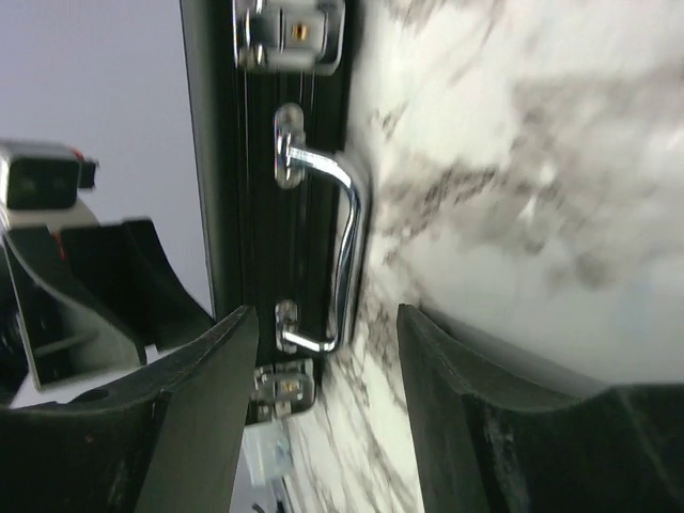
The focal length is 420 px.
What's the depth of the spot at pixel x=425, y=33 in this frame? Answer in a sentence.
The depth at the spot at pixel x=425, y=33 is 120 mm.
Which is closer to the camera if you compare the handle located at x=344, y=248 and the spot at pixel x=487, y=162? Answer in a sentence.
Of the handle located at x=344, y=248 and the spot at pixel x=487, y=162, the shallower in depth is the spot at pixel x=487, y=162.
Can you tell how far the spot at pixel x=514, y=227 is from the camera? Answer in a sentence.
Looking through the camera, the spot at pixel x=514, y=227 is about 95 mm away.
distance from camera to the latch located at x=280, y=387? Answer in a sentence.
Measured from the camera, the latch located at x=280, y=387 is 270 mm away.
